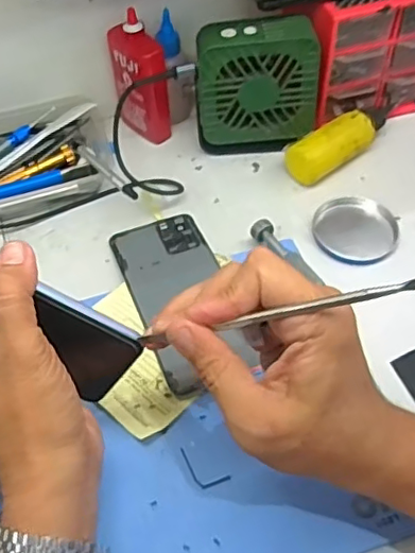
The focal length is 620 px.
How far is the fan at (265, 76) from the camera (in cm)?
53.6
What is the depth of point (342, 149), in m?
0.528
